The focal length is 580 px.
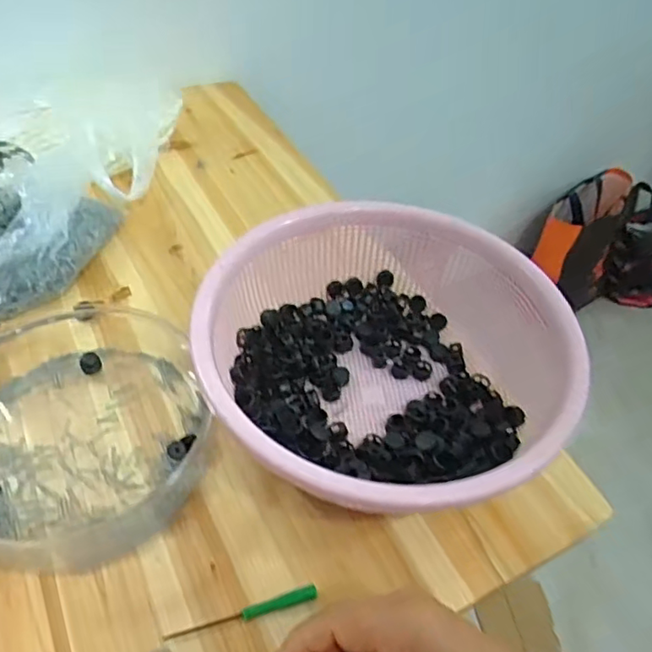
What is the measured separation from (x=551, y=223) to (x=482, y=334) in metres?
1.184

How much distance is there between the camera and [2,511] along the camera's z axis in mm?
403

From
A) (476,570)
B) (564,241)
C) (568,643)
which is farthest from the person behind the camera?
(564,241)

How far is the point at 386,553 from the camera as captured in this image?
16.05 inches

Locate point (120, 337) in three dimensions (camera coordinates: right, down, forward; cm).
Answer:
(-18.8, 1.0, 52.7)

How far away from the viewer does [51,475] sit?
427mm

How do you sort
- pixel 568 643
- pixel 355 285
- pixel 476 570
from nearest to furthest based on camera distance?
pixel 476 570 < pixel 355 285 < pixel 568 643

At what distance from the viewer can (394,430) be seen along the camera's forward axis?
465mm

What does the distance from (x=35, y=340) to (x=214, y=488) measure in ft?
0.738

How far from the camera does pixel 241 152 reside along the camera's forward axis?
2.472ft

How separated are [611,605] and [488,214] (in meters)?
1.084

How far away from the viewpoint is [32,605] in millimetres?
373

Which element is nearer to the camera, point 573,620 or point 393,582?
point 393,582

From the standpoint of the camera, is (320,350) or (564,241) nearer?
(320,350)

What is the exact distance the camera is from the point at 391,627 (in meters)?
0.273

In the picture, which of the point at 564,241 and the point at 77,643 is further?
the point at 564,241

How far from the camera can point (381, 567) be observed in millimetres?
401

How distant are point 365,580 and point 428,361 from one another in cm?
20.2

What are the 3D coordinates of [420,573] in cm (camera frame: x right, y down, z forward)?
(6.6, 17.3, 40.0)

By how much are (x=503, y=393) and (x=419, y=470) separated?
119 mm

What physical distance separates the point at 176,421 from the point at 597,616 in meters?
1.085

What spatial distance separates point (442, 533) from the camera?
42.2 cm

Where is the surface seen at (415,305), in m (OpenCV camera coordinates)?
(0.087, -0.020, 0.559)
